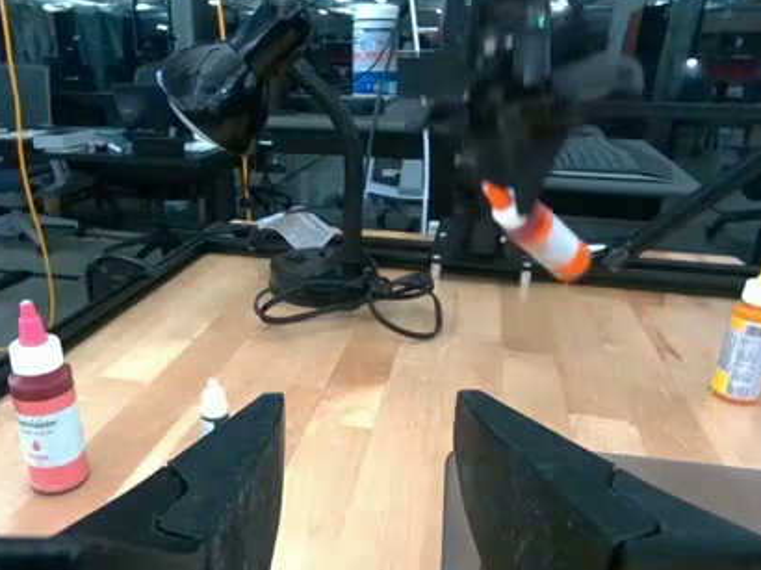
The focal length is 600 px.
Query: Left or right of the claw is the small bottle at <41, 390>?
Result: left
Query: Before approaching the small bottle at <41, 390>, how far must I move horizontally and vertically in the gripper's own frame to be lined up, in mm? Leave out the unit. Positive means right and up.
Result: (-170, -100)
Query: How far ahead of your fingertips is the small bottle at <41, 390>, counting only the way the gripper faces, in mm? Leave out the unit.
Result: 208
